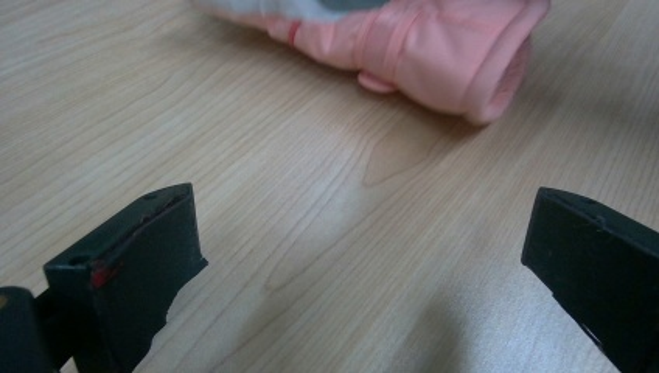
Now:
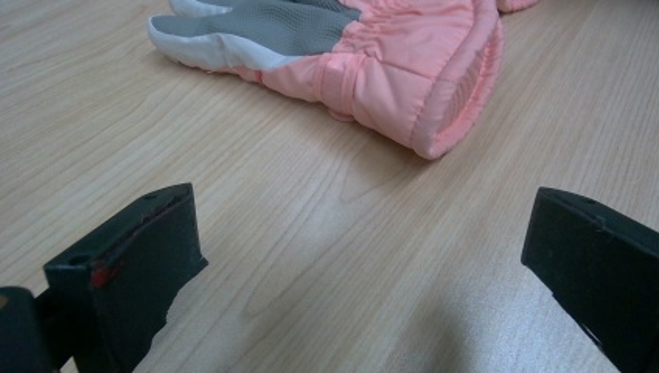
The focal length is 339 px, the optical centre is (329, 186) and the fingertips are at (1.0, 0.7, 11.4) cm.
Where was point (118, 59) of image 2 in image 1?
[146, 36]
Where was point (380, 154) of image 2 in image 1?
[411, 133]
